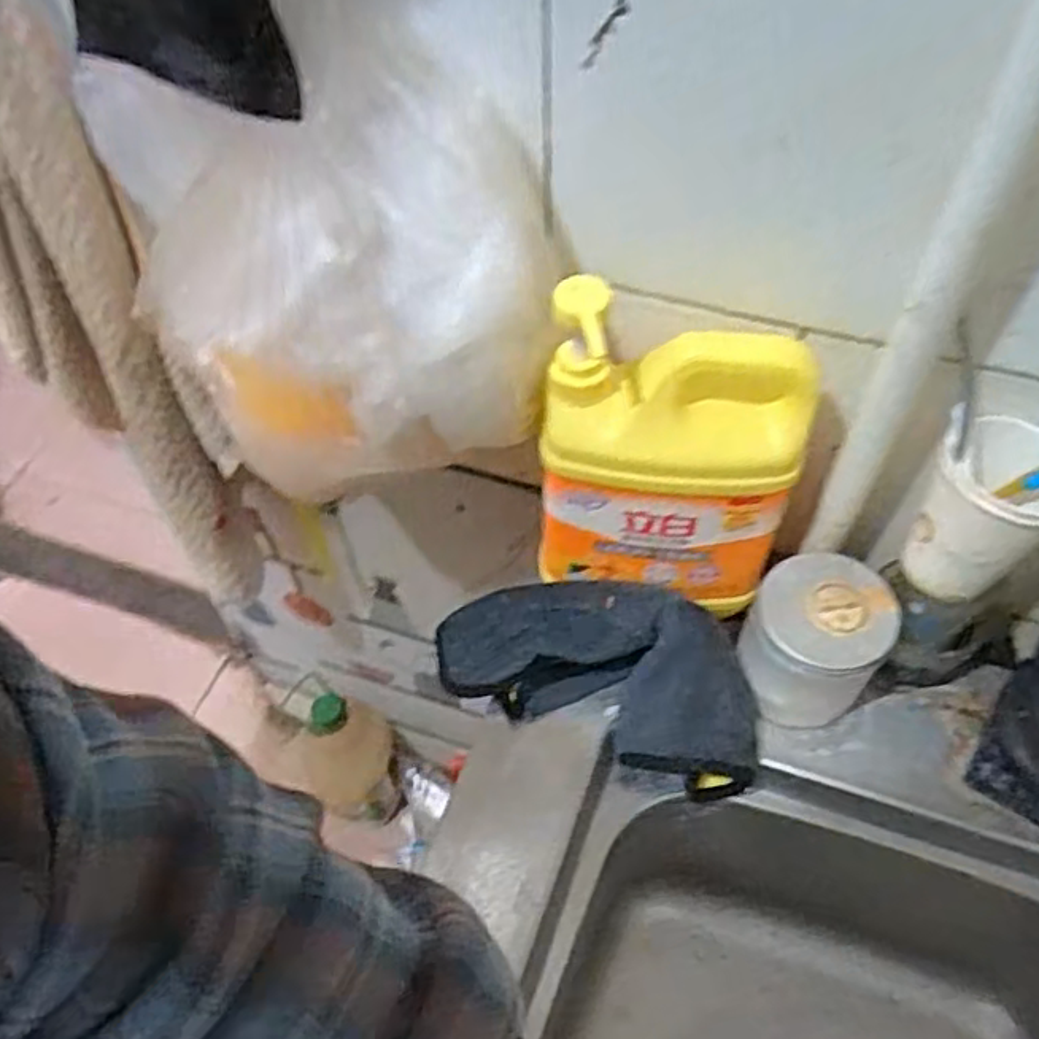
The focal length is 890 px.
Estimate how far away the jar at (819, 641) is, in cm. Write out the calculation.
Edges: (815, 553), (815, 730)
Real size ≈ 11.4 cm
Size in pixels = 730 - 553 = 177 px
Distance = focal length × real size / size in pixels = 890 × 11.4 / 177 = 57.3 cm
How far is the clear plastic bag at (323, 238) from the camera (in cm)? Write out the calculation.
Edges: (146, 266), (570, 266)
Real size ≈ 23.6 cm
Size in pixels = 570 - 146 = 424 px
Distance = focal length × real size / size in pixels = 890 × 23.6 / 424 = 49.5 cm
